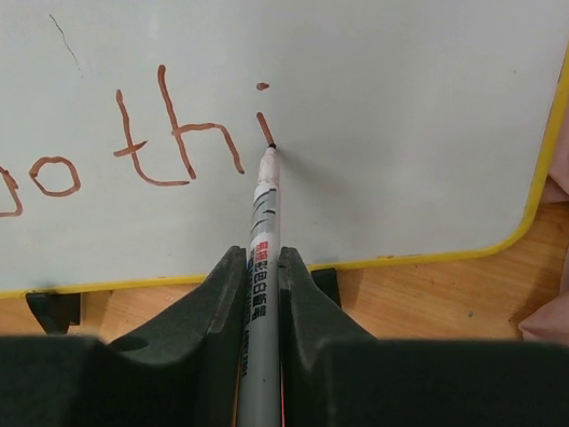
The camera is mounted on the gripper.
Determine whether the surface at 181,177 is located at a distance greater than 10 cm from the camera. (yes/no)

yes

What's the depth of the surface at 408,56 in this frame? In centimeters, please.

16.9 cm

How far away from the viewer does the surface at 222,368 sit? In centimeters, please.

8.2 cm

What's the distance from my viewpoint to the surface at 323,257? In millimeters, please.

238 mm

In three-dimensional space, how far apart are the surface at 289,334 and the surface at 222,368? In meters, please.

0.013 m

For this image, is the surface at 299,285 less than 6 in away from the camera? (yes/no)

yes

